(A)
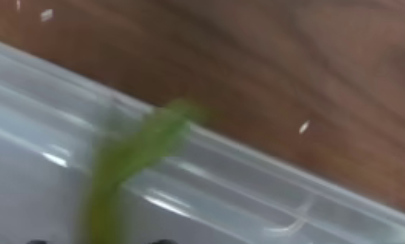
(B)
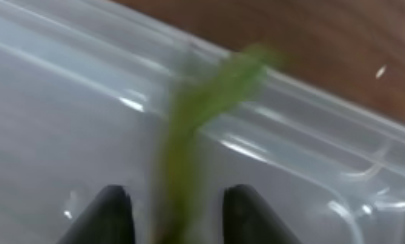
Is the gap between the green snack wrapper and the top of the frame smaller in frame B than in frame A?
yes

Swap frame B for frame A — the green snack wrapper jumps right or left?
left

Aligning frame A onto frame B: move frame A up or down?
up

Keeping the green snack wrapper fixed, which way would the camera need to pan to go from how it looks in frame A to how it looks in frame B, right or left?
left

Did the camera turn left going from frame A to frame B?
yes

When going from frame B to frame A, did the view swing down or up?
up

